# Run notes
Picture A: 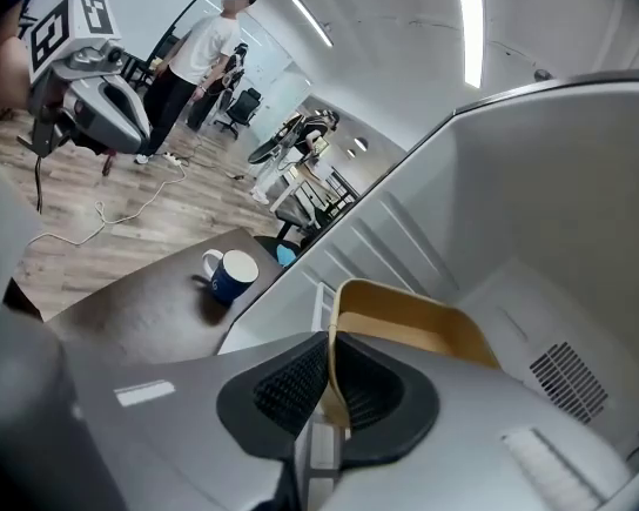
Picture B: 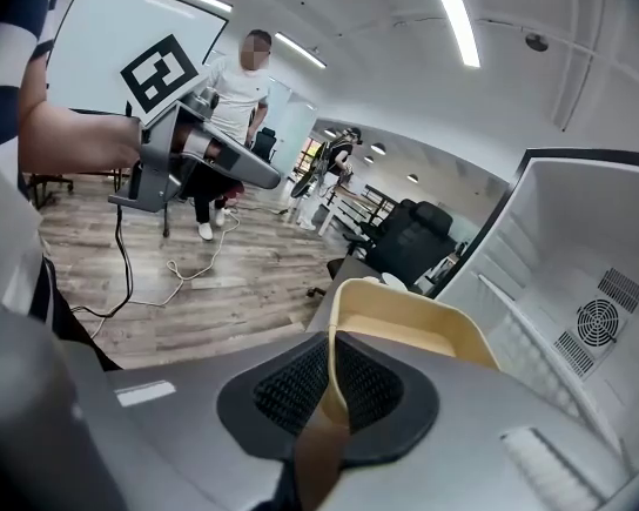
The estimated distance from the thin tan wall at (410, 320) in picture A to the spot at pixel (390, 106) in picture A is 12.6 feet.
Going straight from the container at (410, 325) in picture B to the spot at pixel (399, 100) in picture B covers 13.3 feet.
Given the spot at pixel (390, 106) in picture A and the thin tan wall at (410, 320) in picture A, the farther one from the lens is the spot at pixel (390, 106) in picture A.
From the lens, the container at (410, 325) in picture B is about 0.5 feet away.
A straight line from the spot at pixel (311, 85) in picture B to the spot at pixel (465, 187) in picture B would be 15.1 feet long.
